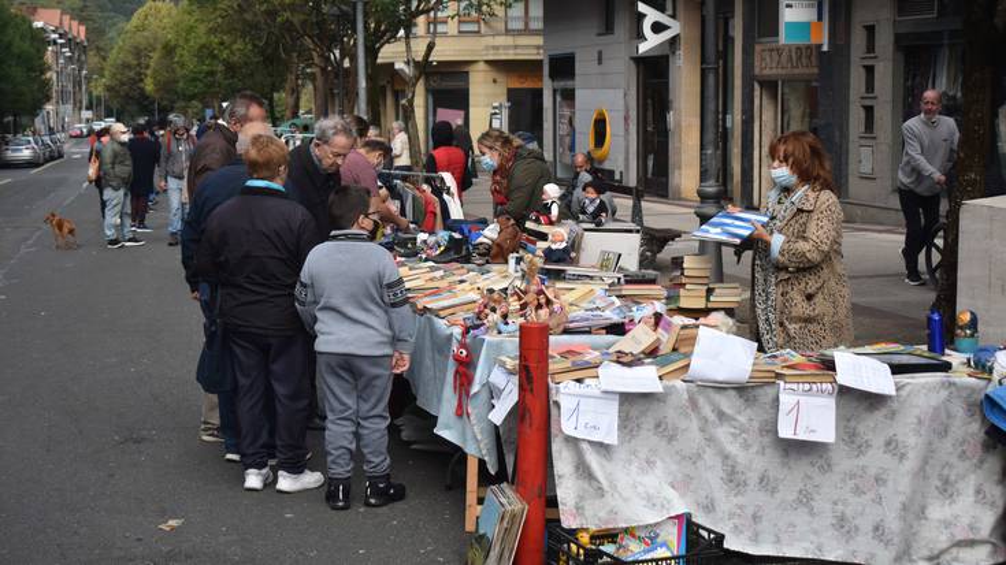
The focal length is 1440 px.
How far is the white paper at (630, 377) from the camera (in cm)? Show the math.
Opposite edges: (597, 376), (661, 381)
Real size ≈ 27.7 cm
Apparent size = √((661 − 597)² + (381 − 376)²) = 64 px
Depth = focal length × real size / apparent size = 1440 × 27.7 / 64 = 623.2 cm
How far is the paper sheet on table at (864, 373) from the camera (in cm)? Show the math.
Opposite edges: (834, 366), (894, 381)
Real size ≈ 26.8 cm
Apparent size = √((894 − 834)² + (381 − 366)²) = 62 px
Depth = focal length × real size / apparent size = 1440 × 26.8 / 62 = 622.5 cm
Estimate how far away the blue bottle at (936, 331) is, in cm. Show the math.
Opposite edges: (933, 308), (936, 354)
Real size ≈ 21.5 cm
Apparent size = √((936 − 933)² + (354 − 308)²) = 46 px
Depth = focal length × real size / apparent size = 1440 × 21.5 / 46 = 673.0 cm
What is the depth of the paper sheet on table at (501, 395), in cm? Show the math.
Opposite edges: (501, 366), (500, 425)
Real size ≈ 27.2 cm
Apparent size = √((501 − 500)² + (425 − 366)²) = 59 px
Depth = focal length × real size / apparent size = 1440 × 27.2 / 59 = 663.9 cm
